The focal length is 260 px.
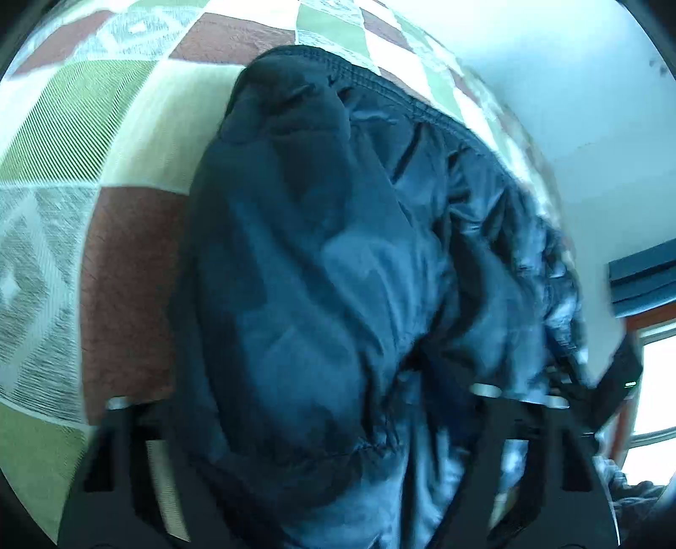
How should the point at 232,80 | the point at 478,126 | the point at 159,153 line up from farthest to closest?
the point at 478,126, the point at 232,80, the point at 159,153

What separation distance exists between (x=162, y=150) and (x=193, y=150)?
1.7cm

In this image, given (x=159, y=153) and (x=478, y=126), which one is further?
(x=478, y=126)

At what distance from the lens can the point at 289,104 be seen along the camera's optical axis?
96mm

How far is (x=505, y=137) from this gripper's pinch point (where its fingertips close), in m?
0.637

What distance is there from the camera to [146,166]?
0.297 feet

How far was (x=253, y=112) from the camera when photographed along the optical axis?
0.095m

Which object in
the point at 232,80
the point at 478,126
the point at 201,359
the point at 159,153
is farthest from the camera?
the point at 478,126

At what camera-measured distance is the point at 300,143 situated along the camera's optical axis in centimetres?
9.6

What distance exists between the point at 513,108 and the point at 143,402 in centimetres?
109.8

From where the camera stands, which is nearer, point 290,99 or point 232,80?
point 290,99

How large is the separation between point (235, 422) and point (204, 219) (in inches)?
2.76

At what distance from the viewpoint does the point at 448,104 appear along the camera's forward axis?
0.983 ft

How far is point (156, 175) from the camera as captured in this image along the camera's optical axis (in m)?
0.093

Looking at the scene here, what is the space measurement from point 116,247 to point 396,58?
383 mm

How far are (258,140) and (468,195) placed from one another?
14.6cm

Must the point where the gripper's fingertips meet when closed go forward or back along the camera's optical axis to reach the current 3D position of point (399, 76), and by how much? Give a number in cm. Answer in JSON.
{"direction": "forward", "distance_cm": 11.0}

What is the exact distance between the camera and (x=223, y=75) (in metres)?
0.121

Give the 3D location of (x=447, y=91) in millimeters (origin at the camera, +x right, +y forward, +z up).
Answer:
(191, 322, 305)

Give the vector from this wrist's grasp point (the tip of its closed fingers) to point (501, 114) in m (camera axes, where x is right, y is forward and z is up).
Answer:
(0.482, 0.387, 0.490)

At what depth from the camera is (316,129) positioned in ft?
0.321

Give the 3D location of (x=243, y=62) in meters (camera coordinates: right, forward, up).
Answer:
(-0.065, 0.131, 0.151)

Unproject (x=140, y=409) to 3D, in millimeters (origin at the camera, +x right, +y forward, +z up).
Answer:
(-67, 61, -47)

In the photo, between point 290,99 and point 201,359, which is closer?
point 201,359

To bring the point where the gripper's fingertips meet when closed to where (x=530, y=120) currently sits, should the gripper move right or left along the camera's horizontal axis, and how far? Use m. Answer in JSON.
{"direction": "right", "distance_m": 0.761}

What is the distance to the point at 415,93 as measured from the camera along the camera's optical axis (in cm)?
24.5

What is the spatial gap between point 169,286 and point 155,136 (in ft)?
0.260
